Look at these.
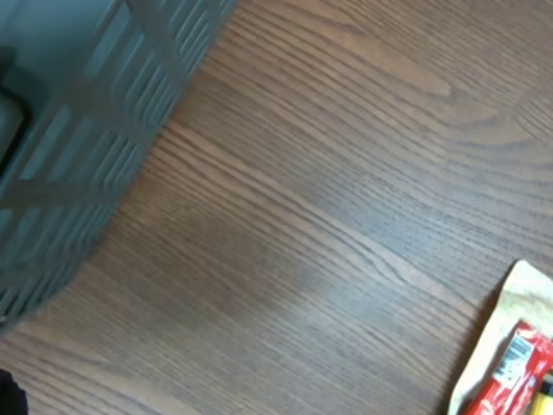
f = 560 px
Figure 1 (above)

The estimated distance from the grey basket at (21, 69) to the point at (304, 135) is 0.27 m.
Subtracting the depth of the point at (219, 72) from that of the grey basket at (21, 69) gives -0.26 m.
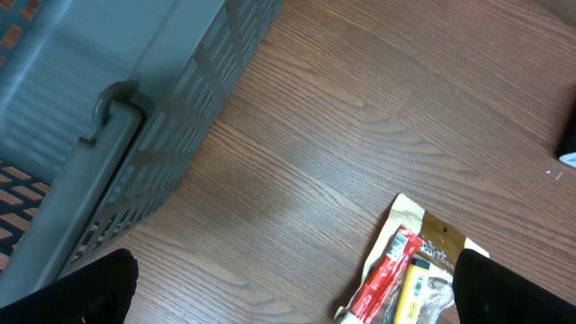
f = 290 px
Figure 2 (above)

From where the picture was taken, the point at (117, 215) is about 0.19 m away.
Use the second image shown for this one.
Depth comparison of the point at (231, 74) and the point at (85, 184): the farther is the point at (231, 74).
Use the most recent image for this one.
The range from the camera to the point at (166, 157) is 0.23 m.
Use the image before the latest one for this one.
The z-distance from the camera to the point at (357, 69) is 0.38 m.
